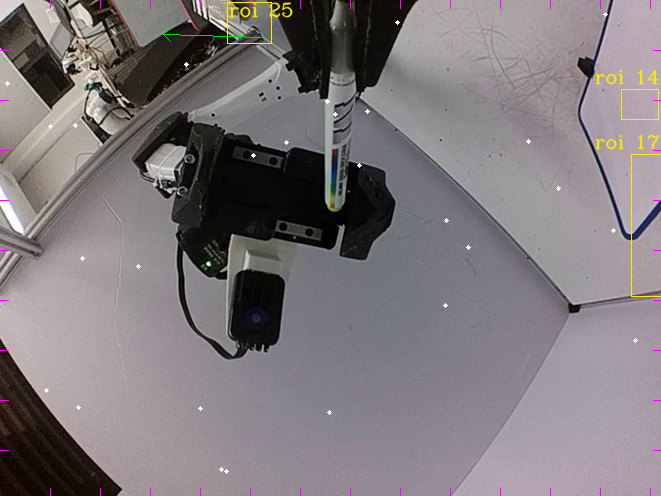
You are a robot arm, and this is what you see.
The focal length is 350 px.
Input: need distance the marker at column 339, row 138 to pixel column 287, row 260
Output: As the crow flies, the marker at column 339, row 138 to pixel column 287, row 260 is 13.9 cm.
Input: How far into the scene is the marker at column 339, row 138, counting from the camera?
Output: The scene depth at the marker at column 339, row 138 is 12.6 cm.
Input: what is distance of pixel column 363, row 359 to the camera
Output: From the look of it, pixel column 363, row 359 is 66.4 cm from the camera.
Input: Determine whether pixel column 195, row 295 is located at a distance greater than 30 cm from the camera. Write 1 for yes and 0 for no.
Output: 1
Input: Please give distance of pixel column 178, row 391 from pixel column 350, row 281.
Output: The direct distance between pixel column 178, row 391 and pixel column 350, row 281 works out to 39.9 cm.
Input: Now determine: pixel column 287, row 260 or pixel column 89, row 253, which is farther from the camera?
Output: Depth comparison of pixel column 287, row 260 and pixel column 89, row 253: the farther is pixel column 89, row 253.
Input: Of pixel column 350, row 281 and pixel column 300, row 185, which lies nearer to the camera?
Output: The nearer to the camera, of pixel column 350, row 281 and pixel column 300, row 185, is pixel column 300, row 185.
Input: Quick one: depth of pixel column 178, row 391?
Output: From the viewpoint of this photo, pixel column 178, row 391 is 58.4 cm away.
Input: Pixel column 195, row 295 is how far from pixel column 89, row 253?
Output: The distance separating pixel column 89, row 253 and pixel column 195, row 295 is roughly 25.4 cm.
